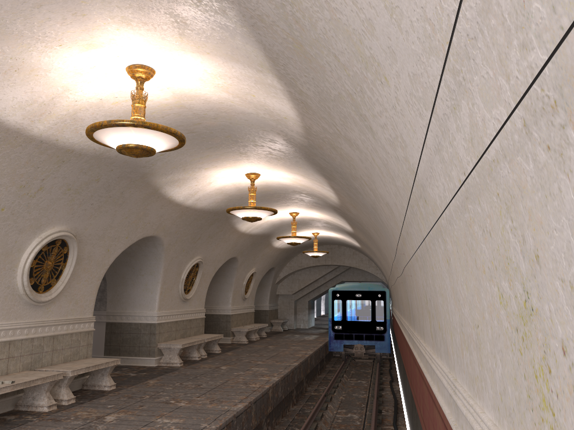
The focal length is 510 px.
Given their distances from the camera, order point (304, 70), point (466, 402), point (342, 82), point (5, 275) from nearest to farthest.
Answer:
1. point (466, 402)
2. point (342, 82)
3. point (304, 70)
4. point (5, 275)

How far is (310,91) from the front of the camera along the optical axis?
4.14 meters

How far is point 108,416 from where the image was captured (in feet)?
22.8

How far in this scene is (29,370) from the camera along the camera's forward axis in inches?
301

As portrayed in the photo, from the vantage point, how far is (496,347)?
1569 millimetres

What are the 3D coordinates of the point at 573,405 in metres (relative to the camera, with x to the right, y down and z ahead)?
(0.53, 0.35, 0.95)

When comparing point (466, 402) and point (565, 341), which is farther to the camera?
point (466, 402)

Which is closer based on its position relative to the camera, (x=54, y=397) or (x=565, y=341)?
(x=565, y=341)

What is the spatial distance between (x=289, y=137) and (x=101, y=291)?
7.66 meters

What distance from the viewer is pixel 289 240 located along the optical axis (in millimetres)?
14490

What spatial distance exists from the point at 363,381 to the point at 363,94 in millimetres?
15647

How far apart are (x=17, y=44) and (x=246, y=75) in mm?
2094

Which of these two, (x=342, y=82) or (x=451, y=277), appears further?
(x=342, y=82)

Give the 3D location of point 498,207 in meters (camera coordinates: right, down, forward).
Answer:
(0.51, -0.02, 1.25)

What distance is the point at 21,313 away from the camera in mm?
7518

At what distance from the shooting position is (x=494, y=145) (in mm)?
1126

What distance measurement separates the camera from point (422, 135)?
1939 millimetres

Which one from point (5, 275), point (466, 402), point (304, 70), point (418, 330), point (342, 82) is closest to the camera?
point (466, 402)

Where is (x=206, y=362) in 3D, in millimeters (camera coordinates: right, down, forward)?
(-1978, 3621, 12600)

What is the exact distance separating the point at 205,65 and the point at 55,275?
15.8ft

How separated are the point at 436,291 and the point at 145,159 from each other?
6043 mm

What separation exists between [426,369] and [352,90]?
2.69 metres

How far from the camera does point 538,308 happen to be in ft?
3.53
